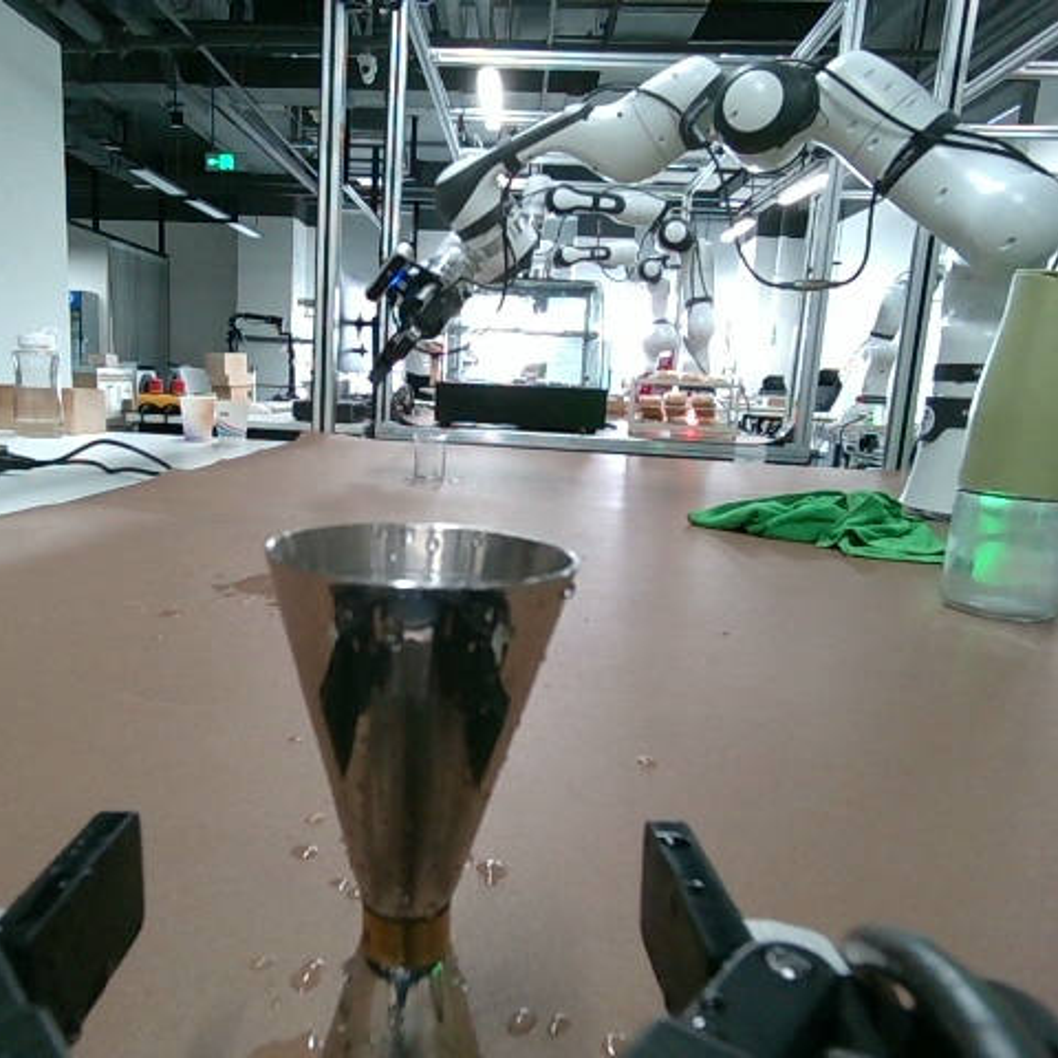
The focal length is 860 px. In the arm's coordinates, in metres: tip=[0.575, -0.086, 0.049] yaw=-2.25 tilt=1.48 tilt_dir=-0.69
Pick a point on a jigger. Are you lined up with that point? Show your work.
Jigger: pixel (422, 686)
Going straight down, the gripper lands at: (392, 947)
Gap right in the picture ≈ 0.005 m
Gap up in the picture ≈ -0.020 m, after correcting for the viewing angle (in raw pixels, the point is above the landing spot)
Picture right, in the arm's axes = (cos(yaw), sin(yaw)) = (cos(-2.25), sin(-2.25)) = (-0.628, -0.778)
Picture up, in the arm's axes = (-sin(yaw), cos(yaw)) = (0.778, -0.628)
Move = gap right × picture right + gap up × picture up = 0.005 × (-0.628, -0.778) + (-0.020) × (0.778, -0.628) = (-0.019, 0.009) m
Target = tip + move = (0.575, -0.086) + (-0.019, 0.009) = (0.556, -0.077) m
Distance to move = √((-0.019)² + 0.009²) = 0.021 m
Lined up (within 0.02 m)? 0.021 ≥ 0.02, so no
